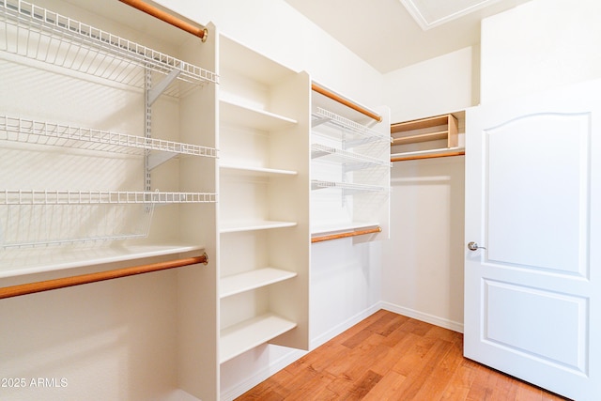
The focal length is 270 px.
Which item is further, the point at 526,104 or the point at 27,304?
the point at 526,104

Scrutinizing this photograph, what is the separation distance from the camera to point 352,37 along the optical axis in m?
2.45

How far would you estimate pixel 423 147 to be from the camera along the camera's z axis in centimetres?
282

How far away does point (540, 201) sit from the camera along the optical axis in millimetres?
1853

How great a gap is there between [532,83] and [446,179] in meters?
0.99

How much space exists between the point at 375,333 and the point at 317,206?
54.8 inches

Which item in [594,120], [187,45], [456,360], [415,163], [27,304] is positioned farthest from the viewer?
[415,163]

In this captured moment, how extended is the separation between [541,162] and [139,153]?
2.52 m

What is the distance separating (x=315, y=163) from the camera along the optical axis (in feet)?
7.48

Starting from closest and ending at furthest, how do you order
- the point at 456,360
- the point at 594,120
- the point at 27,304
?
the point at 27,304
the point at 594,120
the point at 456,360

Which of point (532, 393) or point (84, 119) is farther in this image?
point (532, 393)

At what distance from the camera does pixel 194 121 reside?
134 centimetres

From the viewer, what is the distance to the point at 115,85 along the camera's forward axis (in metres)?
1.25

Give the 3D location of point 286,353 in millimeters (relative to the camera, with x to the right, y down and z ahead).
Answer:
(-105, 1176, 2059)

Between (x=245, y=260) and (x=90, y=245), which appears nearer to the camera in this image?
(x=90, y=245)

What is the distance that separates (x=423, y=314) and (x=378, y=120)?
207 centimetres

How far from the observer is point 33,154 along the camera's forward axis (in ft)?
3.45

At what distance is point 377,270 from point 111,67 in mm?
2953

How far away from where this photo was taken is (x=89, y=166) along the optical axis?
1.17m

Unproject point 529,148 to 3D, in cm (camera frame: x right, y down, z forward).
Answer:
(163, -37, 191)

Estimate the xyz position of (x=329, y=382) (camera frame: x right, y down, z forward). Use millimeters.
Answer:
(202, 1286, 1893)

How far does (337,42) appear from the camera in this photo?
8.25 feet

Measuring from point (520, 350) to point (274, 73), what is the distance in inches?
102
